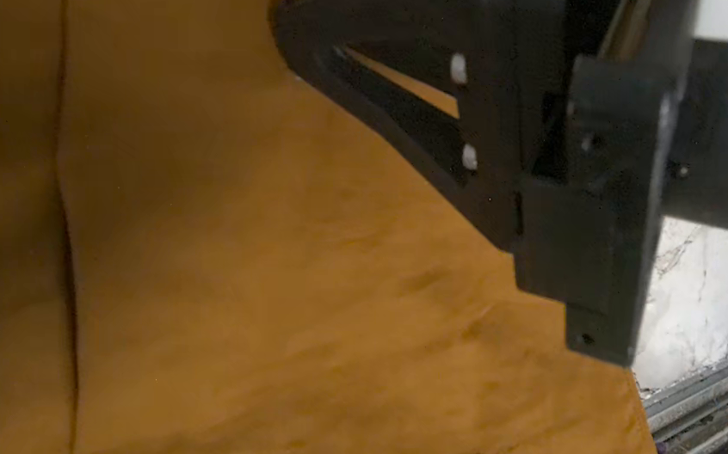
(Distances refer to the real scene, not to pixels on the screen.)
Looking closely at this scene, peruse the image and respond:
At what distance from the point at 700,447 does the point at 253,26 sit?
1.155ft

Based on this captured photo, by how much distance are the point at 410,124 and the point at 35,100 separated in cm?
8.4

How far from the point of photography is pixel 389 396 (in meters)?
0.215

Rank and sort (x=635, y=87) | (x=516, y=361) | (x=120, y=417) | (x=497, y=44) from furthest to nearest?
(x=516, y=361)
(x=120, y=417)
(x=497, y=44)
(x=635, y=87)

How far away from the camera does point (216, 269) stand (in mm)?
173

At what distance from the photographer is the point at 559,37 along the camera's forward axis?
89 millimetres

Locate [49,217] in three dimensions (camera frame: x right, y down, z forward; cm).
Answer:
(-7.2, -0.3, 15.5)

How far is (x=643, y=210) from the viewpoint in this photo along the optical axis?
87mm

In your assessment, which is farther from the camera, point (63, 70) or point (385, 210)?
point (385, 210)

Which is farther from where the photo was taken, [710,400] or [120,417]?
[710,400]

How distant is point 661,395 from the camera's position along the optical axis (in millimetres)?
327

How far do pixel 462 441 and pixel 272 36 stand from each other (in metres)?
0.160

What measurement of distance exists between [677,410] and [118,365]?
0.312 meters

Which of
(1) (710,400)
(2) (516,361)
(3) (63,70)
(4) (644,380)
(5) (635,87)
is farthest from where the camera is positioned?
(1) (710,400)

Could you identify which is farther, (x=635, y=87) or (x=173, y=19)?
(x=173, y=19)

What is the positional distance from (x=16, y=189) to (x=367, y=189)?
3.41 inches

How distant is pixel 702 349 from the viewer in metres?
0.339

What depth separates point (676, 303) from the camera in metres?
0.315

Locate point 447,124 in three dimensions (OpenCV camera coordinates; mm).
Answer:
(22, -24, 143)

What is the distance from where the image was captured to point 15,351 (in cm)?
16.1

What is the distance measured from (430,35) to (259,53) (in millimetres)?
65

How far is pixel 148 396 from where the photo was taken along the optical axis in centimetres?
17.5

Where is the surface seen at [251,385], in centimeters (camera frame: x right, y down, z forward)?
(-3.1, 4.3, 18.9)
